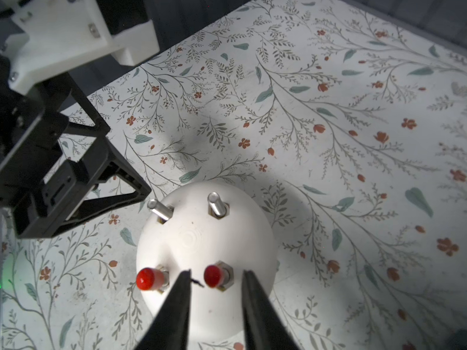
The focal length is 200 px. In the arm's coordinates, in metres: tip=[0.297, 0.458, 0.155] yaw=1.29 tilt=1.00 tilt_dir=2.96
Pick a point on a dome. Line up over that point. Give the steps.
Dome: at (207, 240)
Spot straight below the gripper: (240, 288)
Gap right in the picture ≈ -0.012 m
Gap up in the picture ≈ 0.025 m
Picture right, in the arm's axes = (cos(yaw), sin(yaw)) = (cos(1.29), sin(1.29)) = (0.277, 0.961)
Picture up, in the arm's axes = (-sin(yaw), cos(yaw)) = (-0.961, 0.277)
Move = gap right × picture right + gap up × picture up = -0.012 × (0.277, 0.961) + 0.025 × (-0.961, 0.277) = (-0.027, -0.005) m
New position = tip + move = (0.297, 0.458) + (-0.027, -0.005) = (0.270, 0.453) m
Distance to move = √((-0.027)² + (-0.005)²) = 0.027 m
Already lined up (within 0.02 m)? 0.027 ≥ 0.02, so no
